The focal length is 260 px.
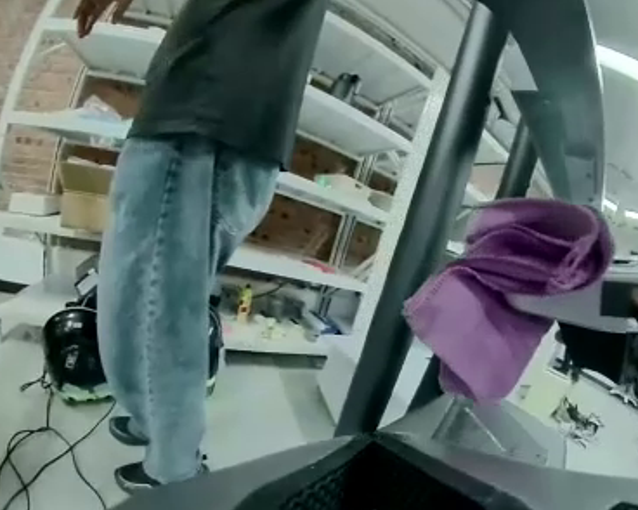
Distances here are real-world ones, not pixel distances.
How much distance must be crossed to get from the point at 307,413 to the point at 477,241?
3.908 feet

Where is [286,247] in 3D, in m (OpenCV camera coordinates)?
(-0.234, -0.059, 1.944)

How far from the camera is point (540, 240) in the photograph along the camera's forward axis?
115 mm

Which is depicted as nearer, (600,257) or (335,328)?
(600,257)

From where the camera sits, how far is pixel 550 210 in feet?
0.38

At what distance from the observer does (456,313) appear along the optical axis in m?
0.14

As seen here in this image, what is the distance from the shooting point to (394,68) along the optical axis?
1.36 m

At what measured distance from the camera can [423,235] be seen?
23.2 centimetres

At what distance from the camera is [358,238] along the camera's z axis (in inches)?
81.89

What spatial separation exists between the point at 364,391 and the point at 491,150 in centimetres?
216.6

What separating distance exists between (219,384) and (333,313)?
1.11 m

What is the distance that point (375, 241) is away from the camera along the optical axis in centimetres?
215.0

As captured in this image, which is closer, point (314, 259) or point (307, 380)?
point (307, 380)

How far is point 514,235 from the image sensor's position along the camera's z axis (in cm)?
13.0

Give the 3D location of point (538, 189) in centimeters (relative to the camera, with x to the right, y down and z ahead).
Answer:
(292.0, -104.1, 286.4)

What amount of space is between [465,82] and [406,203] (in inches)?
50.66
